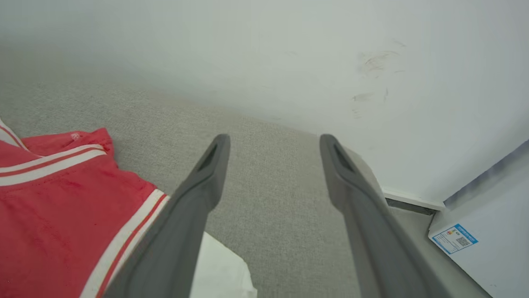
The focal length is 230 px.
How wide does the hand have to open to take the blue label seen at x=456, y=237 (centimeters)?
10.8 cm
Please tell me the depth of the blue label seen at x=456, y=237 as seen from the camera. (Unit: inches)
28.1 in
